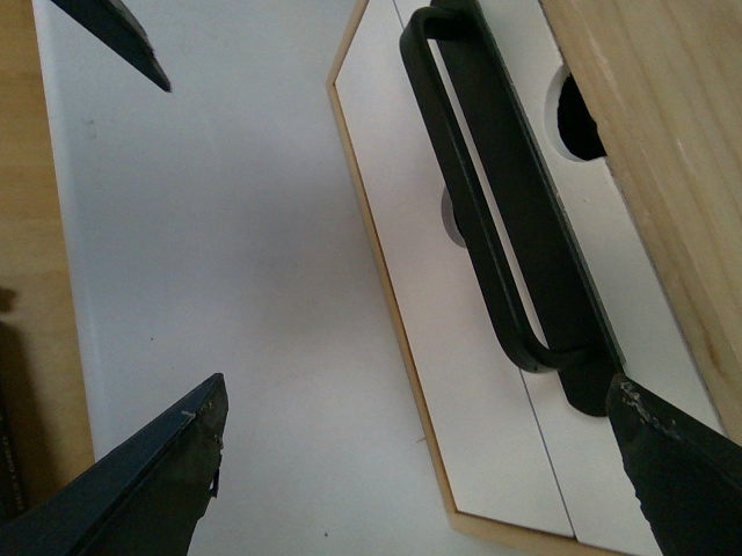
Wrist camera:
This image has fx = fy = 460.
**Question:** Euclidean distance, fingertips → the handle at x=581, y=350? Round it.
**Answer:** Approximately 0.10m

